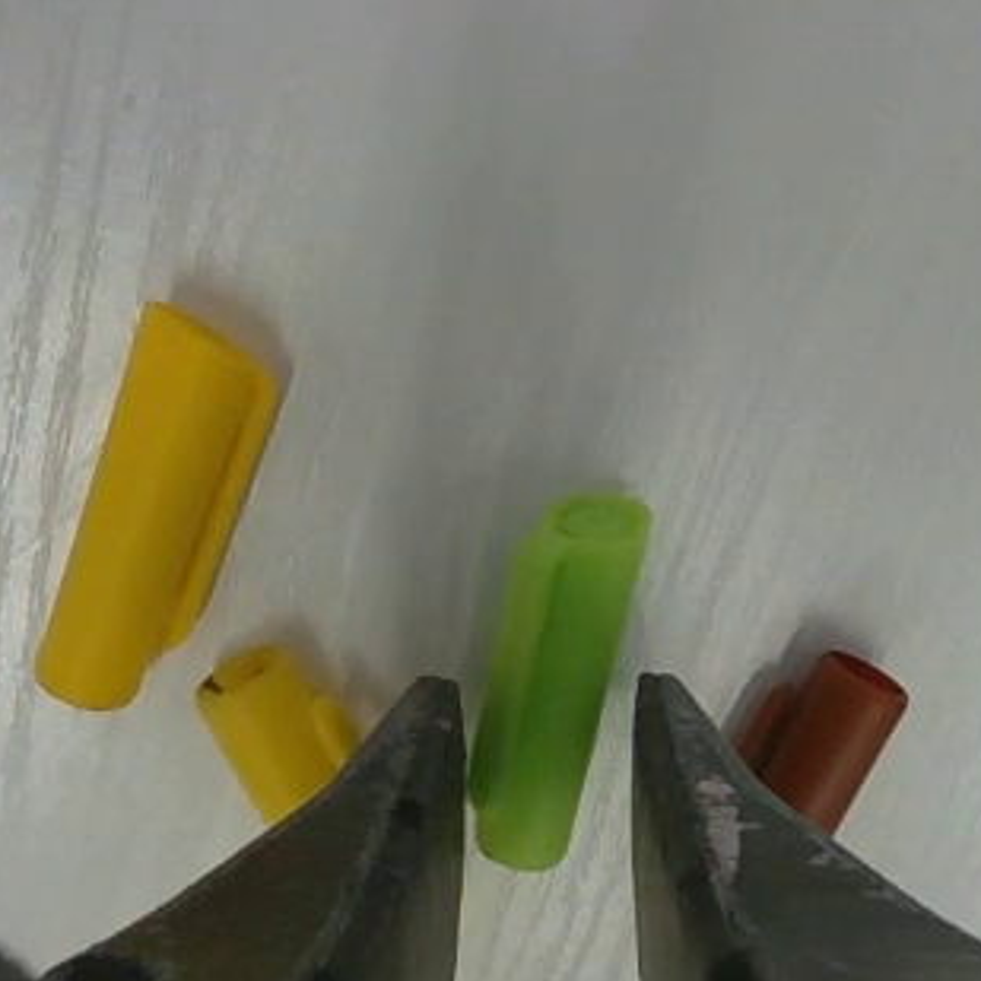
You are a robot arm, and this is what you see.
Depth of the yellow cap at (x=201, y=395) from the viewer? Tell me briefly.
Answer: I'd say 13.3 cm.
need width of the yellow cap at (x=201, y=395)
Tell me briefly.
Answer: Just about 1.5 cm.
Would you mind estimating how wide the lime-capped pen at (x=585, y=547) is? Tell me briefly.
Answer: I'd estimate 1.2 cm.
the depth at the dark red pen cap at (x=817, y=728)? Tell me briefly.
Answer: It's 15.3 cm away.
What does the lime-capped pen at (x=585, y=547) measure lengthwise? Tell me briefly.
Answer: I'd guess 4.3 cm.
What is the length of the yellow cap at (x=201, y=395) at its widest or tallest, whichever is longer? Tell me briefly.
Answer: Somewhere around 4.1 cm.
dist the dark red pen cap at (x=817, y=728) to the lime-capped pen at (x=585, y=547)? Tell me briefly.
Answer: My estimate is 3.4 cm.
